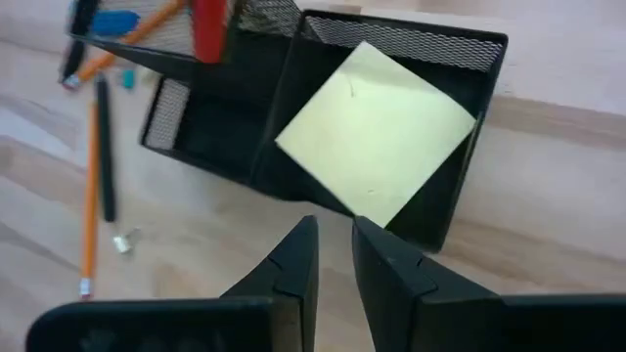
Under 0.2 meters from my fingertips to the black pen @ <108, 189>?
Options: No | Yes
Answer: No
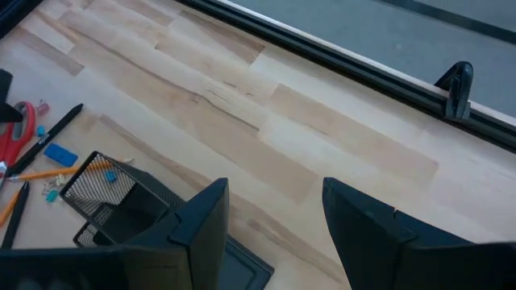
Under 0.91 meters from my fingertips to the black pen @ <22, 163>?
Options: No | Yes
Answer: Yes
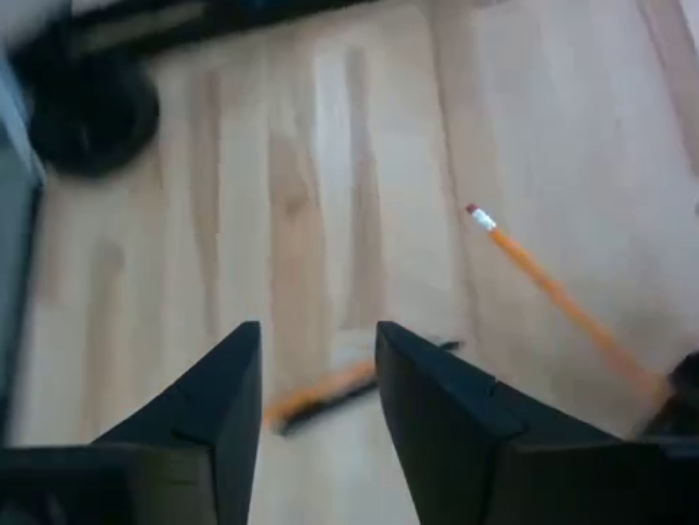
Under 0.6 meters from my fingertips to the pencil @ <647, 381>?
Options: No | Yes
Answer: Yes
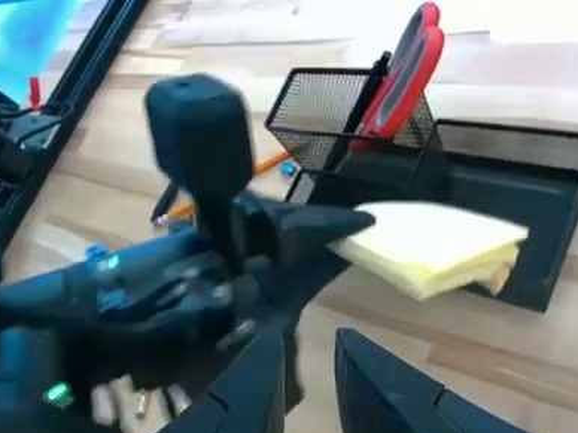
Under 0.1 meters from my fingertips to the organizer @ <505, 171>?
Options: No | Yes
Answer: No
